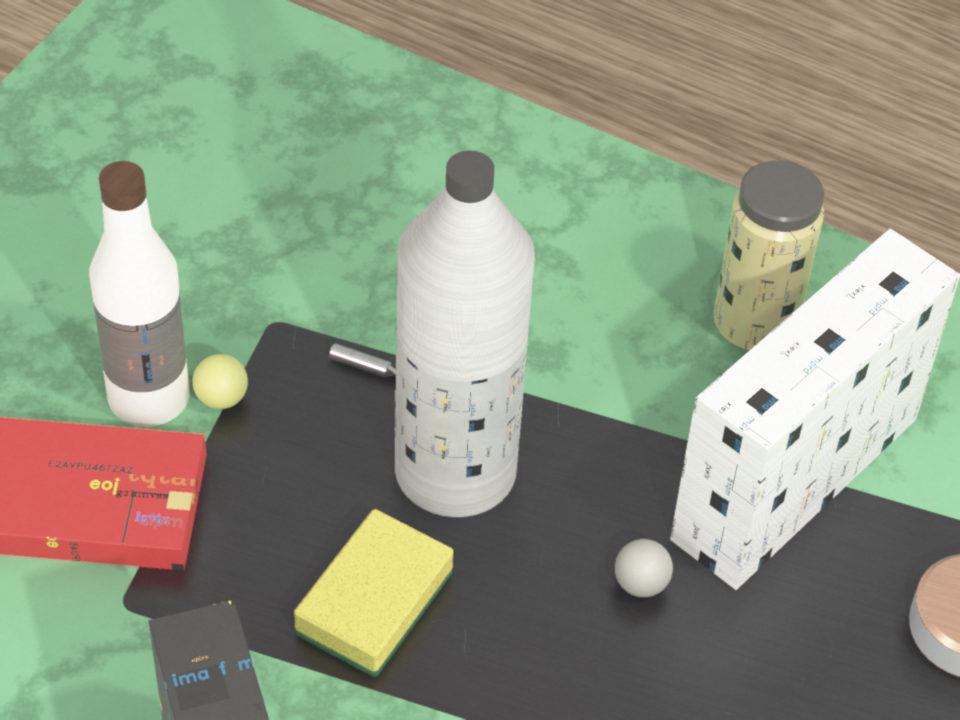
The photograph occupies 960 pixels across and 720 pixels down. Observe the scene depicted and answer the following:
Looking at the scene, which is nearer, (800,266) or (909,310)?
(909,310)

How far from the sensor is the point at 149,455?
5.254ft

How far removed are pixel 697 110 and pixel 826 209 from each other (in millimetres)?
243

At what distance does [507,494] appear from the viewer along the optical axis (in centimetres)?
162.4

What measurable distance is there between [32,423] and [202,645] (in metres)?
0.319

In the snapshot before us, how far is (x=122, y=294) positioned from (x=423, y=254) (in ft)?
0.774

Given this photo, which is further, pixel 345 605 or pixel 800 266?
pixel 800 266

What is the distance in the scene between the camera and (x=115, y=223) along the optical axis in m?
1.504

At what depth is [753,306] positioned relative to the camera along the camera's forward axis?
1672 millimetres

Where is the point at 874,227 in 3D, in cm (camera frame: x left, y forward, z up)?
(-52.5, 302.0, 17.6)

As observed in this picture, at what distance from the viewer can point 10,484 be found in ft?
5.188

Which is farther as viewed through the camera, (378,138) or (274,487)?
(378,138)

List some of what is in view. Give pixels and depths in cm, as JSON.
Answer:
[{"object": "box", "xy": [810, 407], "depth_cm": 147.4}]

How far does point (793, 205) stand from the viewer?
1.608m

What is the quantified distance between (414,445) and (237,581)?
0.508ft

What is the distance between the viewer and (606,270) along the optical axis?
1.762m

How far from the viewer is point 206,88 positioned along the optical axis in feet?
6.142

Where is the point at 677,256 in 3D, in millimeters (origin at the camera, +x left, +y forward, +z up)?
(-154, 1774, 81)
